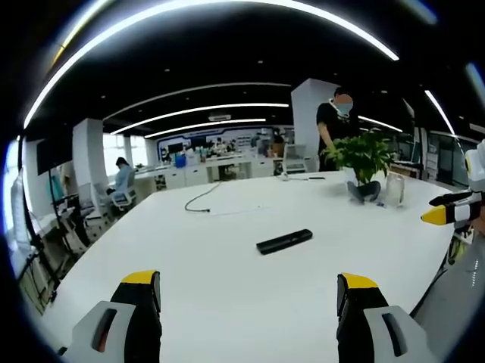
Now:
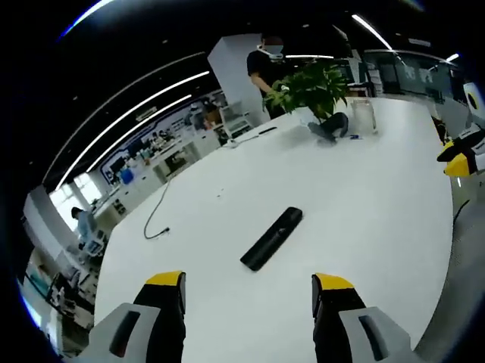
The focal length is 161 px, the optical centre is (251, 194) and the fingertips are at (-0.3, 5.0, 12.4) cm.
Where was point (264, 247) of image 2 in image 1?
[277, 244]
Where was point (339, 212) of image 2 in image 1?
[340, 244]
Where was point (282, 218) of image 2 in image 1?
[297, 233]
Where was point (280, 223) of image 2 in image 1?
[294, 235]
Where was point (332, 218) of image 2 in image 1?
[332, 246]
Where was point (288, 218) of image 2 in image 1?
[301, 234]
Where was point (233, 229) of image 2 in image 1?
[260, 229]
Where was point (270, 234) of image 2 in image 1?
[284, 238]
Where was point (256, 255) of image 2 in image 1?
[269, 246]
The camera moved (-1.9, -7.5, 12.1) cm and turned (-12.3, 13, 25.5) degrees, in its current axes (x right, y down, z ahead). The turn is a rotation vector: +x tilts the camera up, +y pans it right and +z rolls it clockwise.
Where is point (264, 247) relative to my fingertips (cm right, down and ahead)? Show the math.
Same point in image 1: (277, 244)
Lens distortion: small
With the camera's turn undone = (277, 244) rotated by (12.3, -13, -25.5) degrees = (252, 201)
Parallax in y = 201 - 247 = -46 px
Pixels from centre = 201 - 194 = 7 px
Depth = (focal length · move down - pixels from centre · move ahead) / parallax = (161 · (-7.5) - 7 · 12.1) / (-46) = (-1207.5 - 84.7) / (-46) = -1292.2 / (-46) = 28.1 cm
Right of the camera ≈ 2.5 cm
Down from the camera ≈ 9.6 cm
From the fingertips = (right, down, depth) - fingertips = (2.5, 9.6, 28.1) - (-0.3, 5.0, 12.4) = (2.8, 4.6, 15.7) cm
Is that point where the fingertips would close? no
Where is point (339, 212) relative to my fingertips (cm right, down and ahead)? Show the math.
Same point in image 1: (340, 244)
Lens distortion: too large to triangulate
Depth by eye ≈ 27.6 cm
Right of the camera ≈ 17.2 cm
Down from the camera ≈ 3.3 cm
From the fingertips = (right, down, depth) - fingertips = (17.2, 3.3, 27.6) - (-0.3, 5.0, 12.4) = (17.5, -1.7, 15.2) cm
Is that point where the fingertips would close? no
